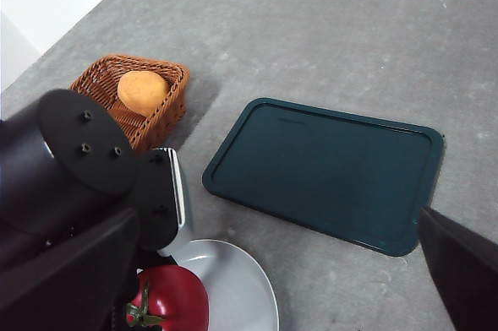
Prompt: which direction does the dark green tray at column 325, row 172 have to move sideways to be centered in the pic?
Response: Left.

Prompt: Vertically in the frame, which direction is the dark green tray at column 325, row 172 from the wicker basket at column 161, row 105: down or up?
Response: Down.

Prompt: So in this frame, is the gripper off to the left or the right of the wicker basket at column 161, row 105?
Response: Right.

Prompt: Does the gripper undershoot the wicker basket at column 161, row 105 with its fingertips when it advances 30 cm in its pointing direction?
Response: Yes.

